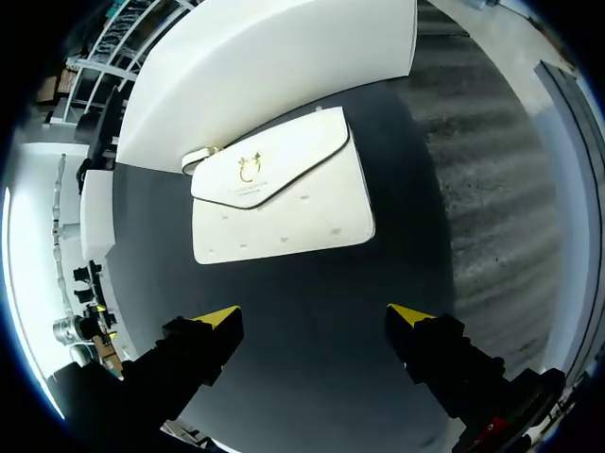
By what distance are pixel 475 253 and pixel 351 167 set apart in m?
0.167

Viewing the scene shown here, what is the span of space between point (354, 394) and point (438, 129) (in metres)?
0.366

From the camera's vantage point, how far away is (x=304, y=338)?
0.777 feet

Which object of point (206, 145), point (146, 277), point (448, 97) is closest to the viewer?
point (448, 97)

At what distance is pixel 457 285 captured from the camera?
0.175 metres

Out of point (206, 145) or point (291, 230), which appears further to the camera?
point (206, 145)

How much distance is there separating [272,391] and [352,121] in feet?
1.405

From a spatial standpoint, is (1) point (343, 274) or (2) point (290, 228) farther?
(1) point (343, 274)

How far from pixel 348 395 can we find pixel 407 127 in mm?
367

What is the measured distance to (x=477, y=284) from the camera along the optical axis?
16.6cm

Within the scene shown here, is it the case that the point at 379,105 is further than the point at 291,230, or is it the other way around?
the point at 379,105

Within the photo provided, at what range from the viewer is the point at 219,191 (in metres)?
0.188

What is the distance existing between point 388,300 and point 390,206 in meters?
0.103

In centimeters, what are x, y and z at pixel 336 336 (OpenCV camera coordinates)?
(2.9, 12.7, 22.3)

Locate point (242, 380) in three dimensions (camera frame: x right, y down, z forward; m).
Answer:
(-0.134, 0.280, 0.287)

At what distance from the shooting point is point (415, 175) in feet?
0.608

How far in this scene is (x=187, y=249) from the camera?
0.300 m

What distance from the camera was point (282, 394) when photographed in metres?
0.259

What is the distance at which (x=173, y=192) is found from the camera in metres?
0.309

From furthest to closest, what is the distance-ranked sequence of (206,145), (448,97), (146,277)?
(146,277)
(206,145)
(448,97)

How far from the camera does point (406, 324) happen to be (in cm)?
8.5

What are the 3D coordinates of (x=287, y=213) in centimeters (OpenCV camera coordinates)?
(-2.1, -1.7, 16.8)

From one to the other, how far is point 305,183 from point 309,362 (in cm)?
23.4
